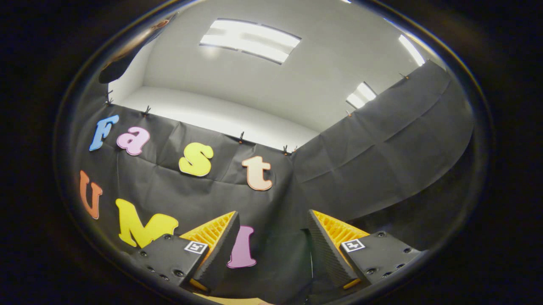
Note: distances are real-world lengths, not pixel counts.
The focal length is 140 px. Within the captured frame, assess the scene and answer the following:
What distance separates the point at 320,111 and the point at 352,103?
29.32 inches

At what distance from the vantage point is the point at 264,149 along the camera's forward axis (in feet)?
4.648

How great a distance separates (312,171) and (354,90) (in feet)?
6.829

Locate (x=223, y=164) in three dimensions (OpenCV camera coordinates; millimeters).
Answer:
(-394, 86, 1052)

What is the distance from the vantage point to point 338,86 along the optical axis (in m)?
1.903

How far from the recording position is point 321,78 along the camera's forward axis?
1.802 meters

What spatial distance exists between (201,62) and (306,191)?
2462 millimetres

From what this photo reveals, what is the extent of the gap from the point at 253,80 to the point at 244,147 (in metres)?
1.453

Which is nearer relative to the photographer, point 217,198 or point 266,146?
point 217,198

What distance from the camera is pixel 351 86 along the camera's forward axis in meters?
1.830

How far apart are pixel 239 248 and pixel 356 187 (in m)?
0.810

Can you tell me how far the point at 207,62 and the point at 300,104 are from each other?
1924mm

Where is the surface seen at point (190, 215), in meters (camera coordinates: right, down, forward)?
(-0.454, 0.380, 0.585)

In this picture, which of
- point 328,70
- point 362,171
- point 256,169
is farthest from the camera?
point 328,70

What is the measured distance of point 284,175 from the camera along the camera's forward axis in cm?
131.7

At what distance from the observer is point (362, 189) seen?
2.142ft

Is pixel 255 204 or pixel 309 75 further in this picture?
pixel 309 75

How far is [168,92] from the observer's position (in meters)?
1.707

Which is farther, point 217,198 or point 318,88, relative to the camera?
point 318,88

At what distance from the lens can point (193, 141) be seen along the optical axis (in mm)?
979

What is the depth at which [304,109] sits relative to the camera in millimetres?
2549

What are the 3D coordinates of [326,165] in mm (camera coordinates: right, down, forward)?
(434, 88, 1014)

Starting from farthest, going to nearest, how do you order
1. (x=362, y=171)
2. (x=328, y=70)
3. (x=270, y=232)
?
(x=328, y=70) → (x=270, y=232) → (x=362, y=171)
